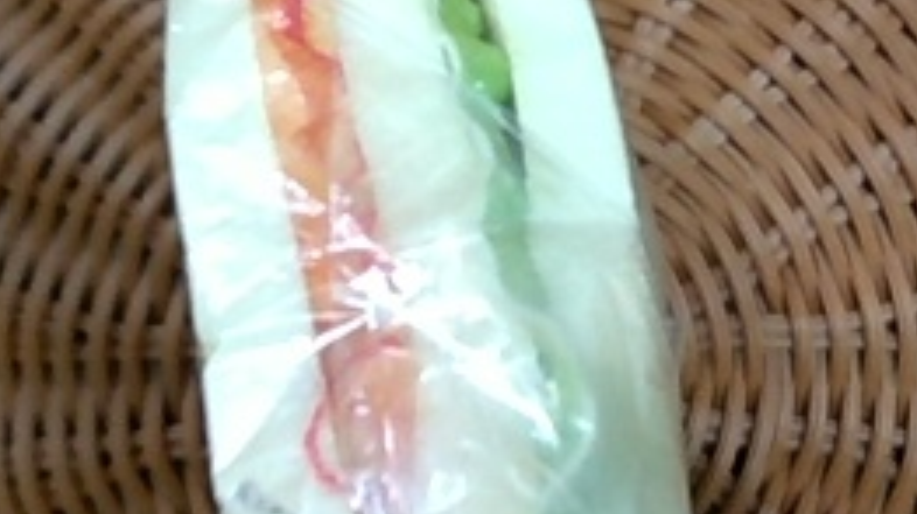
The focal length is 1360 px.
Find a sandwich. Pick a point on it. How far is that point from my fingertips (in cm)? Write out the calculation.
Where the fingertips would meet: pixel (476, 503), depth ≈ 16.3 cm
Sandwich: pixel (439, 361), depth ≈ 12.9 cm
Ahead = object depth - fingertip depth = 12.9 - 16.3 = -3.4 cm
Right of the fingertips ≈ -0.1 cm
Down from the fingertips ≈ -2.5 cm
Straight-line distance = sqrt(ahead^2 + right^2 + down^2) = sqrt((-3.4)^2 + (-0.1)^2 + (-2.5)^2) = 4.2 cm
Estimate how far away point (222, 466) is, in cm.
12.7
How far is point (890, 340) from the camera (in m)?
0.202
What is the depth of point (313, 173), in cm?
13.8
